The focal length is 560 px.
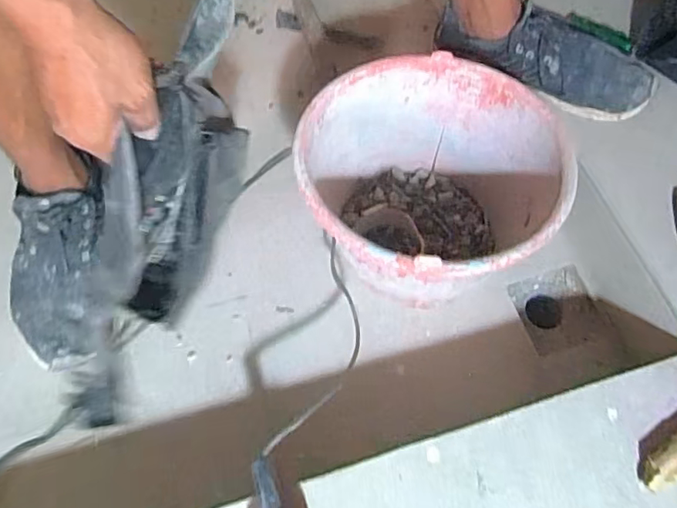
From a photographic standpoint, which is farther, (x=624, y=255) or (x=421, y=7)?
(x=421, y=7)

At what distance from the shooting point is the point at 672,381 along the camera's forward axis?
0.540m

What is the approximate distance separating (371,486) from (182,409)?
0.251 m

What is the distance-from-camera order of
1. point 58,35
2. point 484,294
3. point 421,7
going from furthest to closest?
1. point 421,7
2. point 484,294
3. point 58,35

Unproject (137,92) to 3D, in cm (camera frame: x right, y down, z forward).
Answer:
(-14.0, -11.4, 39.3)

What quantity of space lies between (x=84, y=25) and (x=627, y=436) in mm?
554

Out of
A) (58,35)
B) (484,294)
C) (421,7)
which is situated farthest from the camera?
(421,7)

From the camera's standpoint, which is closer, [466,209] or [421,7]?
[466,209]

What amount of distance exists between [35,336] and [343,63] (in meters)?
0.545

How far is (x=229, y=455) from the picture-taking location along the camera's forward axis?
61.0 cm

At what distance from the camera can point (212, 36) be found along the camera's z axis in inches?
19.51

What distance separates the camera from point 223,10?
50.1 centimetres

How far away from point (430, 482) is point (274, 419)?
20.4 cm

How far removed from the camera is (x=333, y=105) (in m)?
0.625

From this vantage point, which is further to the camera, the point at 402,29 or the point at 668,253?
the point at 402,29

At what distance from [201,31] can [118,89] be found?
0.437 ft

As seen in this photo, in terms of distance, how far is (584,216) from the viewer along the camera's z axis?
693 millimetres

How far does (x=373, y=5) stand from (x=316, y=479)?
844mm

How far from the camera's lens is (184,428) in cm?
63.0

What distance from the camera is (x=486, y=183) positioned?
0.738m

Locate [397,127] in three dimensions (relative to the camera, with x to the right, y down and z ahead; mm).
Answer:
(77, -165, 708)

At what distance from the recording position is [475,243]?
0.732 metres

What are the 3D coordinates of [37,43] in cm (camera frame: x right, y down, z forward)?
(-18.9, -13.4, 35.5)
